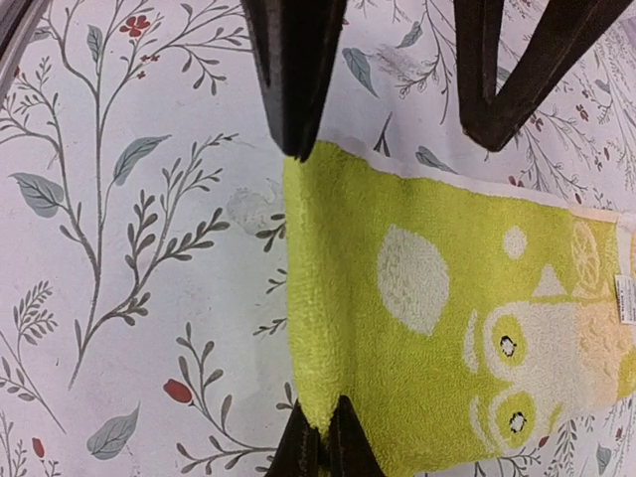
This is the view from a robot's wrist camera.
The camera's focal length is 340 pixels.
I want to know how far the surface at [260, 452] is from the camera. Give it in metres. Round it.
approximately 0.11 m
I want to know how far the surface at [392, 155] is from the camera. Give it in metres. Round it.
approximately 0.14 m
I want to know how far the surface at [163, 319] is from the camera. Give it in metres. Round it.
approximately 0.11 m
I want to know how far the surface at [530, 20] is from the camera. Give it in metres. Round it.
approximately 0.22 m
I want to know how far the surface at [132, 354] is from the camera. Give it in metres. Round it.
approximately 0.10 m
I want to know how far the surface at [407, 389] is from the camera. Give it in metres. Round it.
approximately 0.12 m
